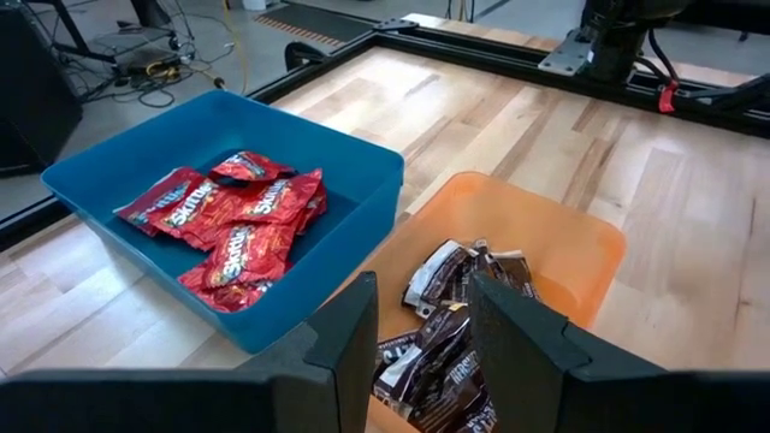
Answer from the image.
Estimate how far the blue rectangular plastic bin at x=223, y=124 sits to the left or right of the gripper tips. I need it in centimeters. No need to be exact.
left: 20
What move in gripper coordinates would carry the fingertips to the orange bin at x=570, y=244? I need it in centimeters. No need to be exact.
right: 12, down: 6 and forward: 16
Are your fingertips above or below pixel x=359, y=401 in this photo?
above
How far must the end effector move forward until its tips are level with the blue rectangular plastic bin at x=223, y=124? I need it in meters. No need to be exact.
0.35
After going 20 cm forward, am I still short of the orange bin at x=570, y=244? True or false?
false
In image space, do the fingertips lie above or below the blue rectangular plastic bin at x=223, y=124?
below
